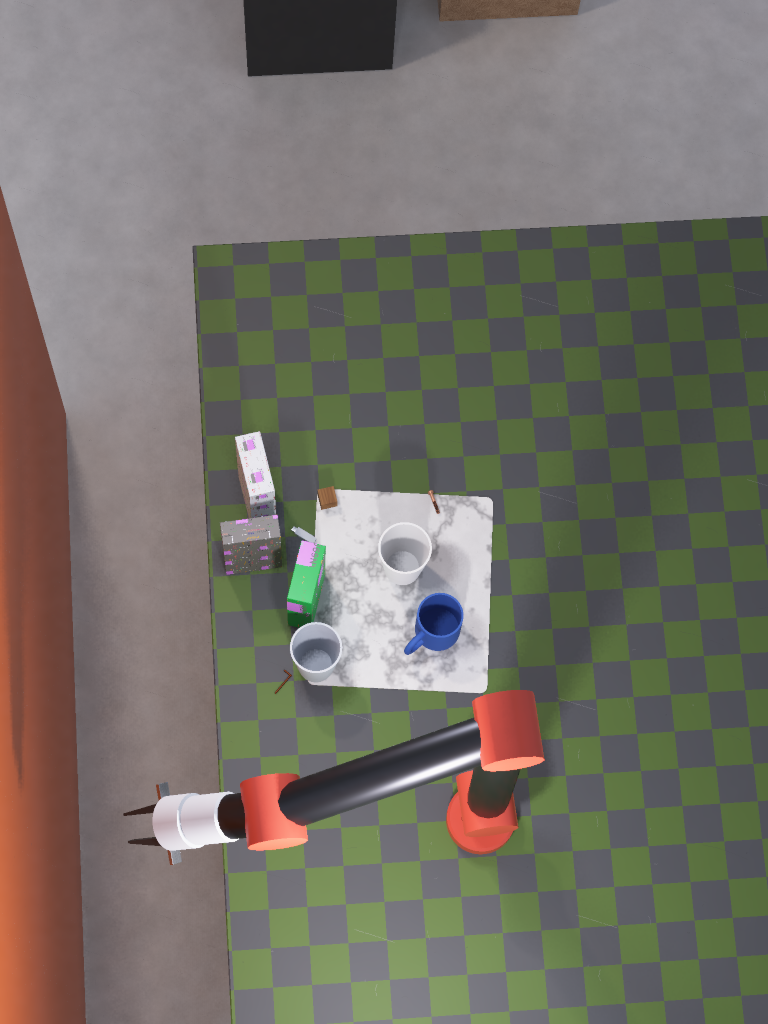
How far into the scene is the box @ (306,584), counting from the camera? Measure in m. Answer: The distance from the camera to the box @ (306,584) is 3.57 m.
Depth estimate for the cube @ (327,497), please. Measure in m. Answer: Relative to the camera, the cube @ (327,497) sits at a depth of 3.75 m.
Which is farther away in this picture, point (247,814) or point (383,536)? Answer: Measured from the camera, the farther of point (247,814) and point (383,536) is point (383,536).
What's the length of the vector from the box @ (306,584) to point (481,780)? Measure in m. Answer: The real-world distance between the box @ (306,584) and point (481,780) is approximately 0.49 m.
